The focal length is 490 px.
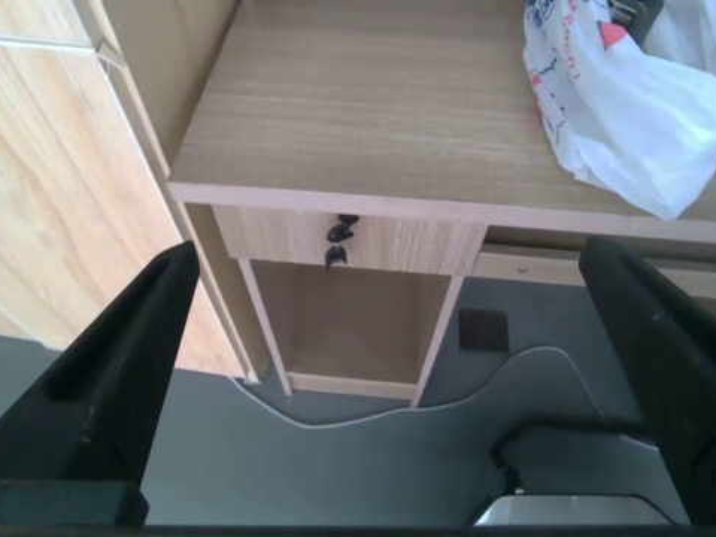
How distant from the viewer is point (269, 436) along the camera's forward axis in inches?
39.80

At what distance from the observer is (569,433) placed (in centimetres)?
102.8

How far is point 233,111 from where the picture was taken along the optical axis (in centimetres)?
51.6

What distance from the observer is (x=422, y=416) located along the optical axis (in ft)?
3.411

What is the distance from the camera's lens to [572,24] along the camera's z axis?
44.6 centimetres

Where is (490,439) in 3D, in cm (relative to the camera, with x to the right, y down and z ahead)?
(26.8, 35.1, 101.8)

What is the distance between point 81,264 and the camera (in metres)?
0.686

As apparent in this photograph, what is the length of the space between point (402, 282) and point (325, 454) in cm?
39.0

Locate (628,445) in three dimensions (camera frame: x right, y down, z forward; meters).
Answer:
(0.549, 0.360, 1.016)

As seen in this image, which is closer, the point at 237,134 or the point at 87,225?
the point at 237,134

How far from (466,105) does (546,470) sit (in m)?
0.775

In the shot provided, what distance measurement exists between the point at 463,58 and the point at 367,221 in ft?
0.771

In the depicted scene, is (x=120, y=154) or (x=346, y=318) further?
(x=346, y=318)

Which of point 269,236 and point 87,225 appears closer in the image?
point 269,236

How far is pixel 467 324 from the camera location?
1161 mm

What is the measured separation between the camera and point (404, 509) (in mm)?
936

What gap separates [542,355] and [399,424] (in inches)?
14.44

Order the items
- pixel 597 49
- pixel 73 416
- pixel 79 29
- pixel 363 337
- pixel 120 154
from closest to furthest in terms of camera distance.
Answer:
1. pixel 73 416
2. pixel 79 29
3. pixel 597 49
4. pixel 120 154
5. pixel 363 337

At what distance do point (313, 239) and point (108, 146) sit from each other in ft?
0.743

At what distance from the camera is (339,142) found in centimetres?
49.3

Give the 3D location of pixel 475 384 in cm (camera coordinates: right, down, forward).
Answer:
(25.2, 25.3, 108.4)

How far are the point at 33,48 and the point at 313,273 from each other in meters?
0.736

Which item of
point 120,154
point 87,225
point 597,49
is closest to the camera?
point 597,49
